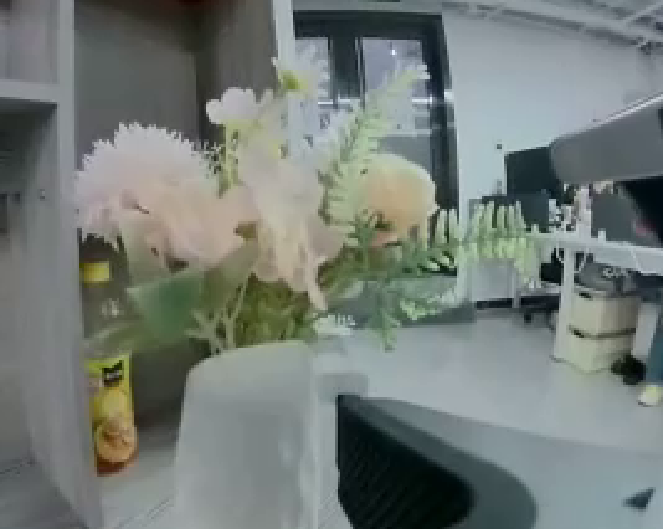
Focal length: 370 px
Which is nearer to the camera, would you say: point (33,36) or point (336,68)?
point (33,36)
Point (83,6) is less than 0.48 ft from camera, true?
No.
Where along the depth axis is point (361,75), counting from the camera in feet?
11.0
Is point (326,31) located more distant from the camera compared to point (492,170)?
No.
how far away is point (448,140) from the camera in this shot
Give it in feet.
11.9
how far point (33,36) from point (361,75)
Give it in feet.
11.7
